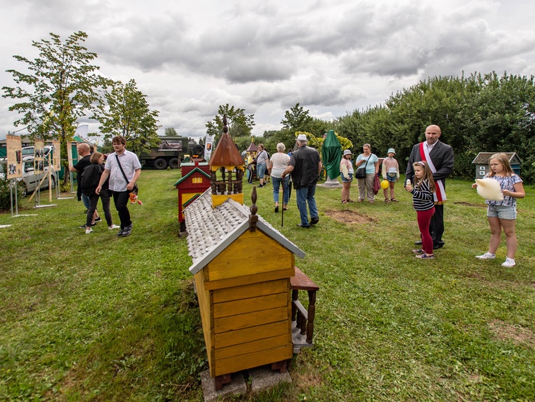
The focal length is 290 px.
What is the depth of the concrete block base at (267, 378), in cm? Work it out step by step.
Edges: (250, 384), (289, 372)
True size ≈ 31.4 cm
Apparent size = √((289 - 250)² + (384 - 372)²) = 41 px
Depth = focal length · true size / apparent size = 290 · 31.4 / 41 = 222.1 cm
